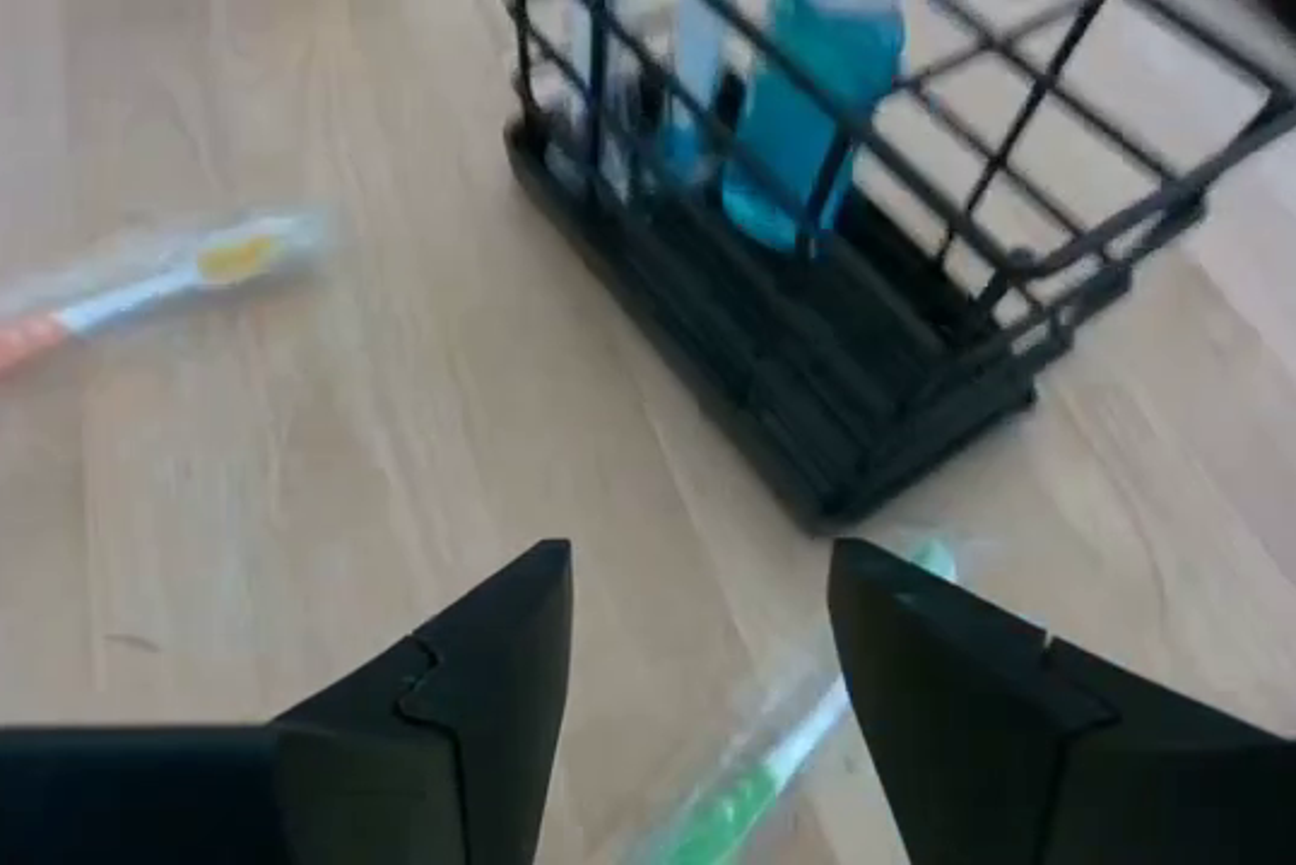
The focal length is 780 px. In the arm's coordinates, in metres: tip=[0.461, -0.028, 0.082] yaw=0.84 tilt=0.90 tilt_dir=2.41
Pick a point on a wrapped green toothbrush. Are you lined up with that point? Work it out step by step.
Wrapped green toothbrush: at (762, 767)
Where the gripper would land, going straight down: (668, 694)
Error right in the image ≈ 0.020 m
Error up in the image ≈ -0.015 m
Image right, in the arm's axes = (cos(yaw), sin(yaw)) = (cos(0.84), sin(0.84)) = (0.667, 0.745)
Image up, in the arm's axes = (-sin(yaw), cos(yaw)) = (-0.745, 0.667)
Move = error right × image right + error up × image up = 0.020 × (0.667, 0.745) + (-0.015) × (-0.745, 0.667) = (0.025, 0.005) m
New position = tip + move = (0.461, -0.028) + (0.025, 0.005) = (0.486, -0.023) m
Length of the move = √(0.025² + 0.005²) = 0.025 m
Lined up (within 0.02 m)? 0.025 ≥ 0.02, so no
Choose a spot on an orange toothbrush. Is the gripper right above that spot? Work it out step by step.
Orange toothbrush: at (68, 324)
Where the gripper would land, going straight down: (668, 694)
Error right in the image ≈ -0.162 m
Error up in the image ≈ 0.092 m
Image right, in the arm's axes = (cos(yaw), sin(yaw)) = (cos(0.84), sin(0.84)) = (0.667, 0.745)
Image up, in the arm's axes = (-sin(yaw), cos(yaw)) = (-0.745, 0.667)
Move = error right × image right + error up × image up = -0.162 × (0.667, 0.745) + 0.092 × (-0.745, 0.667) = (-0.177, -0.059) m
New position = tip + move = (0.461, -0.028) + (-0.177, -0.059) = (0.284, -0.087) m
Length of the move = √((-0.177)² + (-0.059)²) = 0.187 m
Lined up (within 0.02 m)? 0.187 ≥ 0.02, so no
